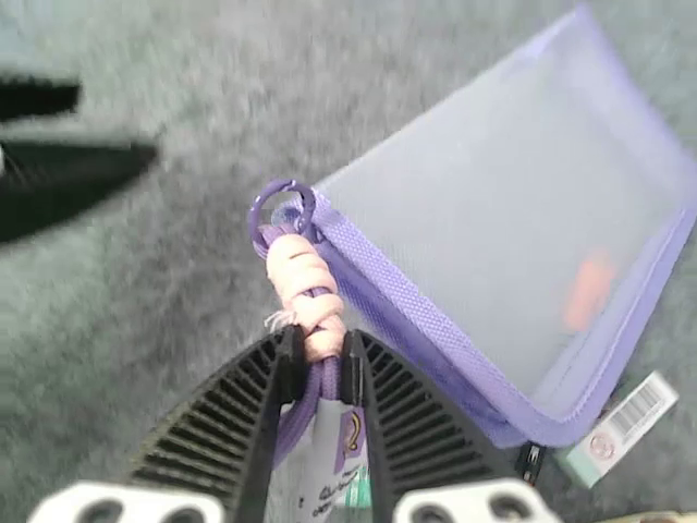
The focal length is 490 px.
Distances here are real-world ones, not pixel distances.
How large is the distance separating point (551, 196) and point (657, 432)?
12.5 cm

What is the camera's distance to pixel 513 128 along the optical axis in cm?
28.1

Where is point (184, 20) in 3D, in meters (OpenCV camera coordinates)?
(-0.108, -0.149, 0.303)

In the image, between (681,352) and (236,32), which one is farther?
(236,32)

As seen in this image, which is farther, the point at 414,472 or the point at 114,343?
the point at 114,343

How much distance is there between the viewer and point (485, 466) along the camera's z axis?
0.273 ft

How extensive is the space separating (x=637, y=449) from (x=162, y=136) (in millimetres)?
286

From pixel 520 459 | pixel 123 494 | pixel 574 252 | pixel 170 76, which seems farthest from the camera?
pixel 170 76

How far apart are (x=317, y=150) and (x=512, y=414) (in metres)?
0.173

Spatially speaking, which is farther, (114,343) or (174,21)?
(174,21)

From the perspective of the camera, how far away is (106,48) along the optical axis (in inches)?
11.57

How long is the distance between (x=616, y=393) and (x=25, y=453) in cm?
26.9

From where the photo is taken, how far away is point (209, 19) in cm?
30.4

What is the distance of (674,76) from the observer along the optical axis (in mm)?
300

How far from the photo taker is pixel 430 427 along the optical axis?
9.6 cm

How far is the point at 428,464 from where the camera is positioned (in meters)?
0.084

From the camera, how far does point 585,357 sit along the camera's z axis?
23.3 cm

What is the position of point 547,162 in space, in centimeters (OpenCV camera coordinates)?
(10.5, -5.5, 27.5)

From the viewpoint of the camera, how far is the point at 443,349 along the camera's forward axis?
6.56 inches

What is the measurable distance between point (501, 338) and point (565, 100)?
0.152 meters

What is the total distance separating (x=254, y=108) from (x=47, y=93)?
120 mm

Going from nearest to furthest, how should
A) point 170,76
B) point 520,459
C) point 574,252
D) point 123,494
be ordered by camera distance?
point 123,494 → point 520,459 → point 574,252 → point 170,76

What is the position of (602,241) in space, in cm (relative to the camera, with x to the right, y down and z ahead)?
(12.8, -1.1, 26.0)
